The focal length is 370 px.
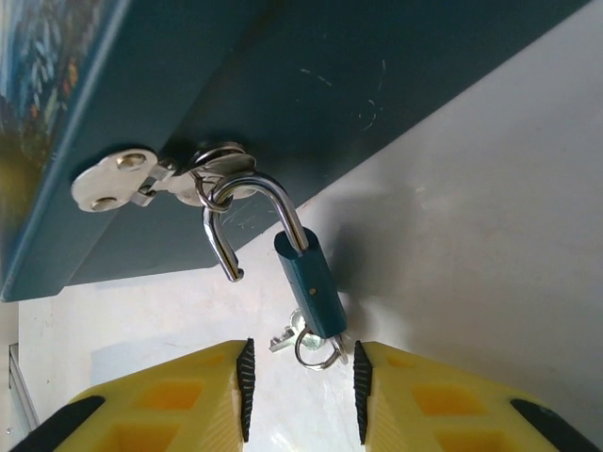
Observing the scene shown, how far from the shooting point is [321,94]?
0.073 m

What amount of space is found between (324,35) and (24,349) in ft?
2.161

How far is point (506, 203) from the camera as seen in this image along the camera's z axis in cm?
8.1

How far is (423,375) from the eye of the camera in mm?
72

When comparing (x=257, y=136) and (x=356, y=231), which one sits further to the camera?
(x=356, y=231)

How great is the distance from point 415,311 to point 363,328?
0.018 metres

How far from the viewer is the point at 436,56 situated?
7.3 centimetres

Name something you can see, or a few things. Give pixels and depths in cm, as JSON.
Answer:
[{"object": "key", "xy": [306, 344], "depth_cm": 12.3}, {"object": "hasp", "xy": [112, 184], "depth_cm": 7.1}, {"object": "shackle", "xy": [274, 192], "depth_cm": 8.6}, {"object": "padlock", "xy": [313, 282], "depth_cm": 9.8}, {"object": "tin", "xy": [396, 86], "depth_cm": 7.8}]

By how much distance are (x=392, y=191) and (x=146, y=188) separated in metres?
0.062

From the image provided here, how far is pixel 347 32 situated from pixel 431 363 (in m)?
0.065

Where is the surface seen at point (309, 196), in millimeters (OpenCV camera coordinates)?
(3, -9, 119)

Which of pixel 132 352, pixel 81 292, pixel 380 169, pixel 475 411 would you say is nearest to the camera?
pixel 475 411

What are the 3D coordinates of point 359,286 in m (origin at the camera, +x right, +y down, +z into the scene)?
(0.018, 0.018, 0.109)

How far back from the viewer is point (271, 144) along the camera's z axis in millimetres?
84

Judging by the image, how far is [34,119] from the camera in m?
0.070

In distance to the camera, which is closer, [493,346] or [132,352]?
[493,346]

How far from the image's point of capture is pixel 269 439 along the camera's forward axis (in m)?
0.140

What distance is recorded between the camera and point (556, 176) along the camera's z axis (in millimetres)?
74
